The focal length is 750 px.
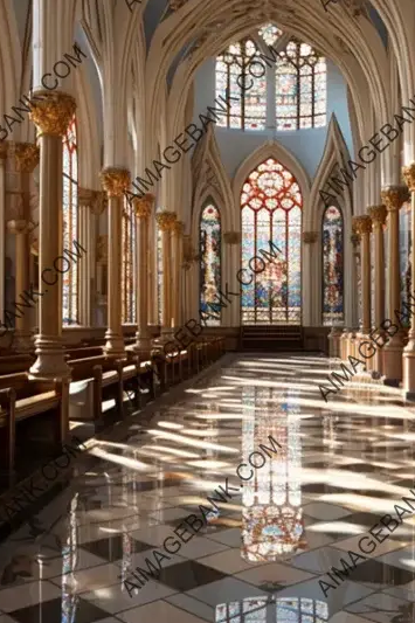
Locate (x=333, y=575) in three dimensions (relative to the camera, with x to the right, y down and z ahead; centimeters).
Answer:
(77, 160, 451)

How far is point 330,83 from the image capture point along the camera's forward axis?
117ft

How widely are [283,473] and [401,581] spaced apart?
10.6 ft

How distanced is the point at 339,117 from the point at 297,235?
19.4 ft

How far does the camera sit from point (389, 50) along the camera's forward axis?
21447 millimetres

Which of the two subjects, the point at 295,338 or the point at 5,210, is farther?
the point at 295,338

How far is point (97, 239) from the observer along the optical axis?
23.7m

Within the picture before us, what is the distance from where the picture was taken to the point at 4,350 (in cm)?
1604

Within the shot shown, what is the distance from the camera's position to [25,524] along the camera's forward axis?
5.86 m

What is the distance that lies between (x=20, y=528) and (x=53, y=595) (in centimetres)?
151

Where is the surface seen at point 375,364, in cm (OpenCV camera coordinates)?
(462, 144, 2037)

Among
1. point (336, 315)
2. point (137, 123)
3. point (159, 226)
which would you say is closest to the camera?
point (137, 123)

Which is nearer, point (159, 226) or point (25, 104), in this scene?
point (25, 104)

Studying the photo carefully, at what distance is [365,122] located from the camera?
2494cm

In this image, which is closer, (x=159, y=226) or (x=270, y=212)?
(x=159, y=226)

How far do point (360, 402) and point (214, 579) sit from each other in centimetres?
1001

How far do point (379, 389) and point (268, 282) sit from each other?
20114 mm

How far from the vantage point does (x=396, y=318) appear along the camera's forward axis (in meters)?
17.8

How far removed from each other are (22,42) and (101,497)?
43.6 feet

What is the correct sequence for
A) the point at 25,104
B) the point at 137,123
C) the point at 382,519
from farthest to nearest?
the point at 137,123 → the point at 25,104 → the point at 382,519

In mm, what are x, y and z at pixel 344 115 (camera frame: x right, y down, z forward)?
(6458, -9261, 35261)

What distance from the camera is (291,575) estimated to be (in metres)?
4.52

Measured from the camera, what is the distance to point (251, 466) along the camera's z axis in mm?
7941
